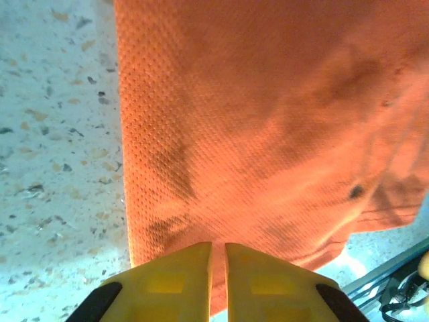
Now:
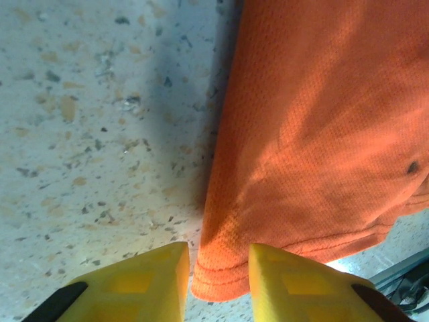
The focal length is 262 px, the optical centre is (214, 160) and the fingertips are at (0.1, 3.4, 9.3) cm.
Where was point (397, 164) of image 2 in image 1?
[338, 191]
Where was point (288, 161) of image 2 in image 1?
[212, 207]
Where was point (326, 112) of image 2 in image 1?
[243, 160]
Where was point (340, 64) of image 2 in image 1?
[245, 118]
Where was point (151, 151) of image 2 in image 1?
[67, 223]
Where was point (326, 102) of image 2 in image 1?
[240, 152]
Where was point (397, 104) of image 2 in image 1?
[322, 141]
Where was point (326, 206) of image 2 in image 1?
[266, 239]
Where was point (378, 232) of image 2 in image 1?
[332, 249]
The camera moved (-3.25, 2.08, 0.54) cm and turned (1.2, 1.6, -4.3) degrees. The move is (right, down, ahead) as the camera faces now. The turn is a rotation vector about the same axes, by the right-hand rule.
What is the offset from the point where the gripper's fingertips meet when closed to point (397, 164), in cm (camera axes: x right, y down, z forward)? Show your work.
In image 1: (338, 191)
Lens distortion: small
With the camera's turn undone = (338, 191) rotated by (-1.2, -1.6, 4.3) degrees = (327, 205)
Disparity in x = 327 - 397 = -70 px
Pixels from centre = 327 - 214 = 113 px
Depth = (focal length × move right - pixels from centre × move ahead) / disparity = (262 × (-3.25) - 113 × 0.54) / (-70) = (-851.5 - 61.02) / (-70) = -912.52 / (-70) = 13.0 cm
Right of the camera = (x - centre x) × depth / focal length = (397 - 214) × 13.0 / 262 = 9.1 cm
Down from the camera = (y - centre y) × depth / focal length = (164 - 160) × 13.0 / 262 = 0.2 cm
Offset = (right, down, depth) - fingertips = (9.1, 0.2, 13.0) - (0.1, 3.4, 9.3) = (9.0, -3.2, 3.7) cm
Between the fingers? no
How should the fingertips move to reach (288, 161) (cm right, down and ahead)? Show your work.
In image 1: (212, 207)
Lens distortion: small
With the camera's turn undone = (212, 207) rotated by (-1.2, -1.6, 4.3) degrees = (201, 212)
Disparity in x = 201 - 288 = -87 px
Pixels from centre = 201 - 214 = -13 px
Depth = (focal length × move right - pixels from centre × move ahead) / disparity = (262 × (-3.25) - (-13) × 0.54) / (-87) = (-851.5 - (-7.02)) / (-87) = -844.48 / (-87) = 9.7 cm
Right of the camera = (x - centre x) × depth / focal length = (288 - 214) × 9.7 / 262 = 2.7 cm
Down from the camera = (y - centre y) × depth / focal length = (161 - 160) × 9.7 / 262 = 0.0 cm
Offset = (right, down, depth) - fingertips = (2.7, 0.0, 9.7) - (0.1, 3.4, 9.3) = (2.6, -3.4, 0.4) cm
Between the fingers? no
